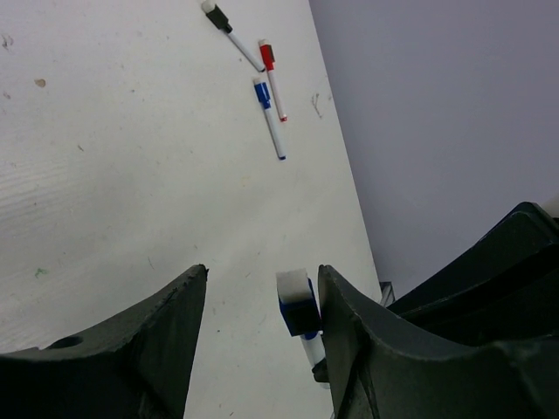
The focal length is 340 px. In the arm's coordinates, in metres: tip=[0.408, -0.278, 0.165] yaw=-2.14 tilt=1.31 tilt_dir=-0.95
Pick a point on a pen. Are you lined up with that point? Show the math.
Pen: pixel (263, 95)
Where the gripper would land if lowered straight down: (86, 280)
Offset right in the image ≈ 0.183 m
Offset up in the image ≈ 0.248 m
Image right, in the arm's axes = (cos(yaw), sin(yaw)) = (cos(-2.14), sin(-2.14)) = (-0.539, -0.842)
Image up, in the arm's axes = (-sin(yaw), cos(yaw)) = (0.842, -0.539)
Move = offset right · image right + offset up · image up = 0.183 · (-0.539, -0.842) + 0.248 · (0.842, -0.539) = (0.110, -0.288) m
Goal = tip + move = (0.408, -0.278) + (0.110, -0.288) = (0.518, -0.566) m
Length of the move = √(0.110² + (-0.288)²) = 0.308 m
Lined up (within 0.02 m)? 0.308 ≥ 0.02, so no
